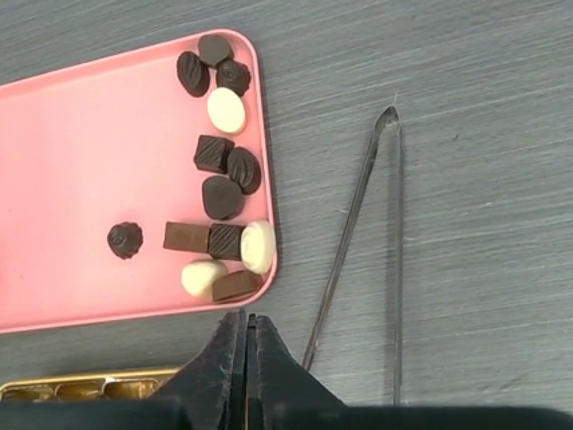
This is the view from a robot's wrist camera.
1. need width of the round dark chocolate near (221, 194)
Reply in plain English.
The real width of the round dark chocolate near (221, 194) is roughly 0.030 m.
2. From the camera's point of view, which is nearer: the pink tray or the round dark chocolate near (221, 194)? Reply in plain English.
Comparing the pink tray with the round dark chocolate near (221, 194), the nearer to the camera is the round dark chocolate.
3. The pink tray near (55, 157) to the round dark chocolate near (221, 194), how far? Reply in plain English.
The vector from the pink tray near (55, 157) to the round dark chocolate near (221, 194) has a length of 0.166 m.
